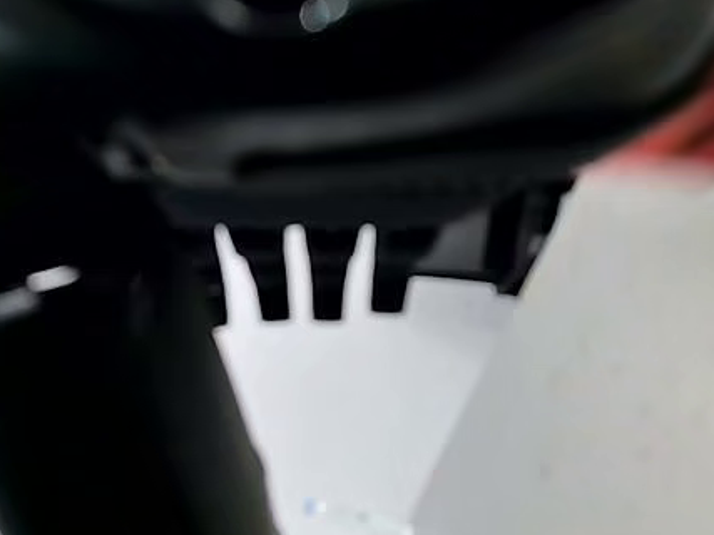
[request] Check if the surface at x=642, y=400 is closer to camera than the surface at x=147, y=346. Yes or no?
[reply] no
[request] Depth reading at the surface at x=448, y=157 (cm)?
[reply] ~6.6 cm
[request] Estimate how far from the lens the surface at x=301, y=156 is. [cm]
[reply] ~6.2 cm
[request] Looking at this photo, what's the depth of the surface at x=204, y=373 (cm)?
[reply] ~5.3 cm
[request] From the camera's point of view, is the surface at x=216, y=169 more than 3 cm away? Yes or no?
[reply] yes
[request] For this image, determine the depth of the surface at x=663, y=403. [cm]
[reply] ~32.3 cm
[request] How far is the surface at x=448, y=157 to the surface at x=301, y=156 (cm)?
[reply] ~1.8 cm
